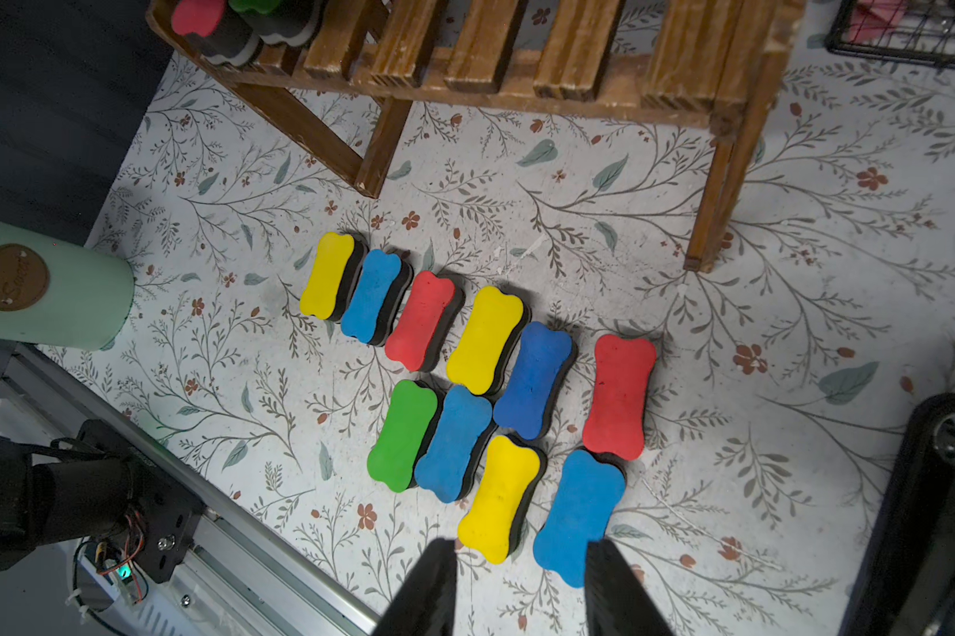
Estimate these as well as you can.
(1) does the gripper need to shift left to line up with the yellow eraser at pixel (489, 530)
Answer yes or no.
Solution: Yes
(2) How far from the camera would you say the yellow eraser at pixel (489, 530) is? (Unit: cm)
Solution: 25.2
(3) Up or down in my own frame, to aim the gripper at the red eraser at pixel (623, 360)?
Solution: down
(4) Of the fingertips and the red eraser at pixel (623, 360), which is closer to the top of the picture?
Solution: The red eraser at pixel (623, 360)
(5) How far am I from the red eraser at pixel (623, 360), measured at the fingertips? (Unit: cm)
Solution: 16.9
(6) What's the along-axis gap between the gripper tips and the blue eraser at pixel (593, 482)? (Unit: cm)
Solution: 11.5
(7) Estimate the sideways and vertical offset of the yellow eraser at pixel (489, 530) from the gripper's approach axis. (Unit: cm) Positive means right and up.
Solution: -2.3, -12.9
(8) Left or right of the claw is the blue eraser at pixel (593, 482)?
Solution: right
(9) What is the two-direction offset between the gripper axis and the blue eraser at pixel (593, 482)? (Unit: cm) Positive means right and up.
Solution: 4.2, -9.4
